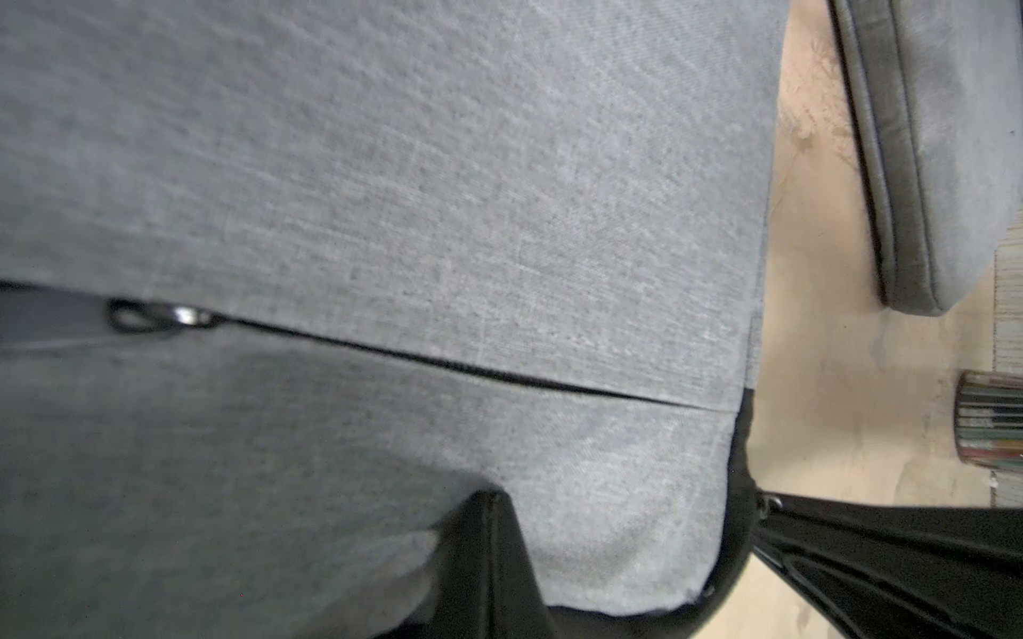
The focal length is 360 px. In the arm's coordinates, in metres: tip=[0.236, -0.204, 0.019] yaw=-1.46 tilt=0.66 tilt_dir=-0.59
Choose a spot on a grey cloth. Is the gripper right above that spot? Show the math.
Grey cloth: at (335, 464)
Spot straight below the gripper: (500, 514)
Offset right in the image ≈ -0.040 m
Offset up in the image ≈ 0.021 m
Image right, in the arm's axes = (cos(yaw), sin(yaw)) = (cos(-1.46), sin(-1.46)) = (0.111, -0.994)
Image up, in the arm's axes = (-sin(yaw), cos(yaw)) = (0.994, 0.111)
Move = offset right × image right + offset up × image up = -0.040 × (0.111, -0.994) + 0.021 × (0.994, 0.111) = (0.016, 0.042) m
Target = tip + move = (0.236, -0.204) + (0.016, 0.042) = (0.252, -0.162) m
Distance to move = √(0.016² + 0.042²) = 0.045 m
Lined up (within 0.02 m)? 0.045 ≥ 0.02, so no
